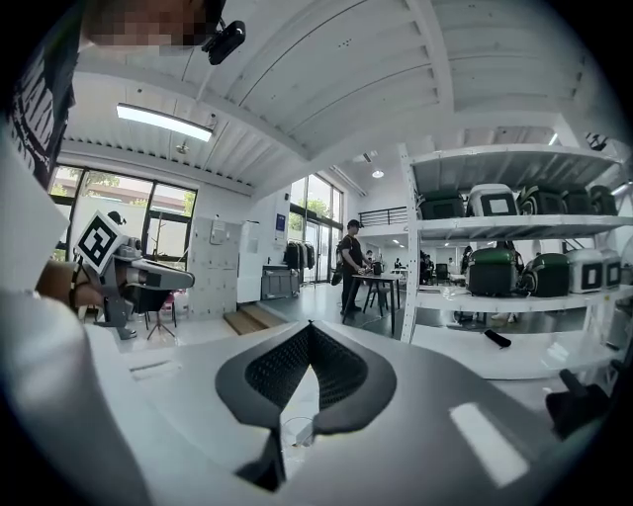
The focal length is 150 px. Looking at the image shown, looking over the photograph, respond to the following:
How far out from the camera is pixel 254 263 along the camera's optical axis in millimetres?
2885

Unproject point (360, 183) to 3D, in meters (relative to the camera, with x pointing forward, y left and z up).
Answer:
(6.432, -2.085, 3.106)

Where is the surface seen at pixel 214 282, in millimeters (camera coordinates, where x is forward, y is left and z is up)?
(2331, 1796, -566)

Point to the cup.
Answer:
[297, 432]

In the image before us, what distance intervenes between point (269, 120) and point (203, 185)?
206.6 centimetres

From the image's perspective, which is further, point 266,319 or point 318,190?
point 318,190

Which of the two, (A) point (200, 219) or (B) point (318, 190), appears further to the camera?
(B) point (318, 190)

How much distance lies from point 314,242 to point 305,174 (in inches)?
120.28

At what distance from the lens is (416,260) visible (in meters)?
0.721

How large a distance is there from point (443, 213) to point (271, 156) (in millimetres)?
2453

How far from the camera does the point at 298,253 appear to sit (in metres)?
3.994

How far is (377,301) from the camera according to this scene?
3000mm

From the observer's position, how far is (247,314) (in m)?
2.357

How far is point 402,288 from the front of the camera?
4429mm

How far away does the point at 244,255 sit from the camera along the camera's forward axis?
275.1 centimetres

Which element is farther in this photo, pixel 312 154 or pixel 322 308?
pixel 322 308

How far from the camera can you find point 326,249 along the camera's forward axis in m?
5.681

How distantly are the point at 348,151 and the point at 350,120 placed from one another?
0.395 m
